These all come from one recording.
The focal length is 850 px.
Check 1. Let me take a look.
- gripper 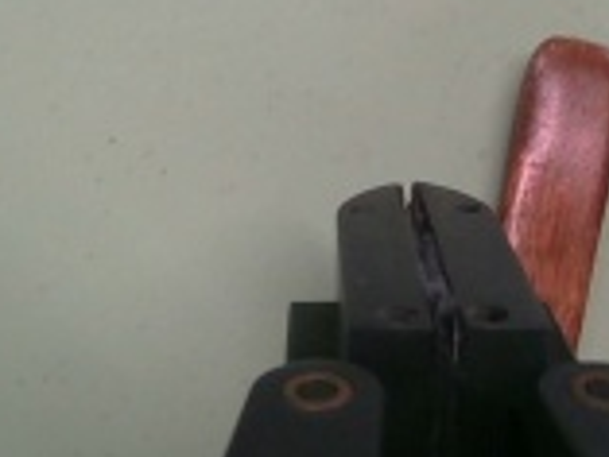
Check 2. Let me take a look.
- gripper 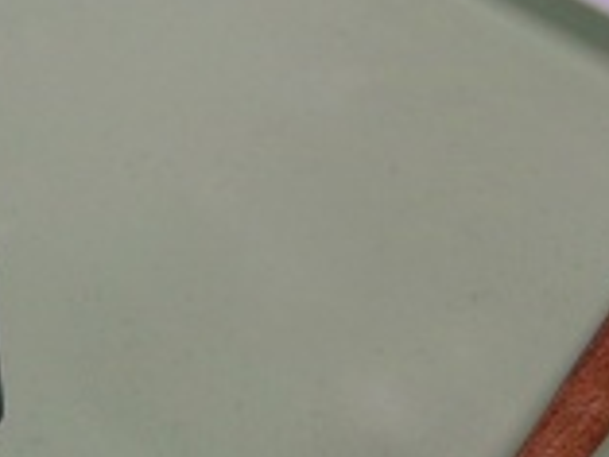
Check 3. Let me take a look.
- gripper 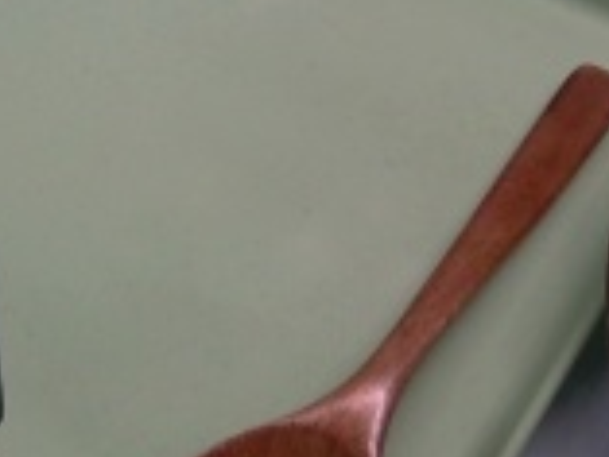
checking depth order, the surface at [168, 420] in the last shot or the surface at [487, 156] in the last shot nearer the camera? the surface at [168, 420] in the last shot
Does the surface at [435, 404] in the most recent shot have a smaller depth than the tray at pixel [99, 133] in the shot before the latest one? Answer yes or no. yes
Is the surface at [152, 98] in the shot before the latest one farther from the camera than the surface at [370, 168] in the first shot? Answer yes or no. yes
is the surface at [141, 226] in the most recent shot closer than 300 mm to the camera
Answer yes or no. yes
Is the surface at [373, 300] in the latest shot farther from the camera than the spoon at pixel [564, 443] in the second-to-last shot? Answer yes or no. yes
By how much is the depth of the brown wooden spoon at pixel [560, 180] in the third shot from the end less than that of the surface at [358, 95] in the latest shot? 92 mm
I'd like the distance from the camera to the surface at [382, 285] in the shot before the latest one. around 185 mm
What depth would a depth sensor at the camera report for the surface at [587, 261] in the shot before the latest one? around 185 mm
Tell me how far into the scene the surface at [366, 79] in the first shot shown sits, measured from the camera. around 140 mm
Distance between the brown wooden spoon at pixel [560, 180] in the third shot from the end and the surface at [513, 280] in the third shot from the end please around 51 mm
